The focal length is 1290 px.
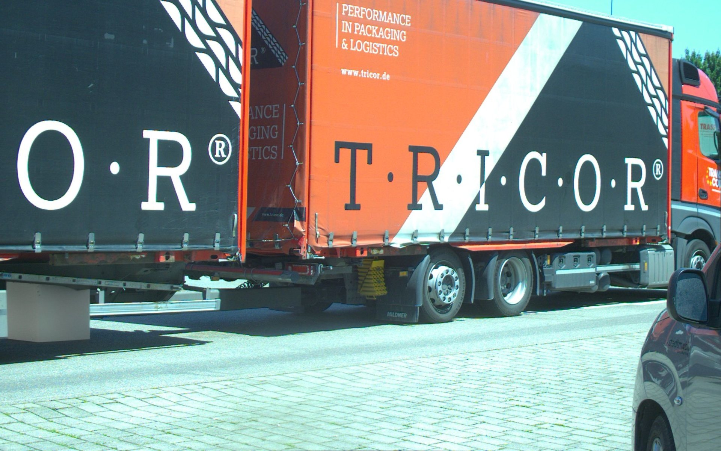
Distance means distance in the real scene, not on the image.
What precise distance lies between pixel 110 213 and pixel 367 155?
3456 mm

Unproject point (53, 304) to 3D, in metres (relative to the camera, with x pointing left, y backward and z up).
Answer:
(2.62, -11.06, -0.71)

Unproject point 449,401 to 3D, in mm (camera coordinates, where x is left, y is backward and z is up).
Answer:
(-621, -8745, -1221)

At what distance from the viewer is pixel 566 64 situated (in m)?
16.5

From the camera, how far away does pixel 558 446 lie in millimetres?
7411

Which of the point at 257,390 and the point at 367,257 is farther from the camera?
the point at 367,257

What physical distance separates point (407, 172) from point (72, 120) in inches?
174

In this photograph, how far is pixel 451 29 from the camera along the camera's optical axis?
14.8 metres

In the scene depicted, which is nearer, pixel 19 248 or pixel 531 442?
pixel 531 442

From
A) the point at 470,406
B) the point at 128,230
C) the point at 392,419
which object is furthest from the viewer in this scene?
the point at 128,230

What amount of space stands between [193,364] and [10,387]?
1.90 meters

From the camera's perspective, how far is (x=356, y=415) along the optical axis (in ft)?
26.8

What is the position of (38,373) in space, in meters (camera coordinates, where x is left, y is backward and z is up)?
(2.59, -10.44, -1.22)

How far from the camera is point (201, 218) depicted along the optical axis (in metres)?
12.1

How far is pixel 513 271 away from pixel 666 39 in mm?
4743

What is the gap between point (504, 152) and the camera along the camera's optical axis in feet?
51.7

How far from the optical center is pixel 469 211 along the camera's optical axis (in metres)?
15.2

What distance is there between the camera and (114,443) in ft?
23.4

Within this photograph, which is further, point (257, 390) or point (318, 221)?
point (318, 221)

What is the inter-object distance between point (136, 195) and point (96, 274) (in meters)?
0.97

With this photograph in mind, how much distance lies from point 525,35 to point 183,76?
18.3 feet

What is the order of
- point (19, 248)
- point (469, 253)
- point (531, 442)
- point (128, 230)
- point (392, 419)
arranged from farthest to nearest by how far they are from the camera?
point (469, 253)
point (128, 230)
point (19, 248)
point (392, 419)
point (531, 442)

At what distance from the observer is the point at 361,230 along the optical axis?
13825 millimetres
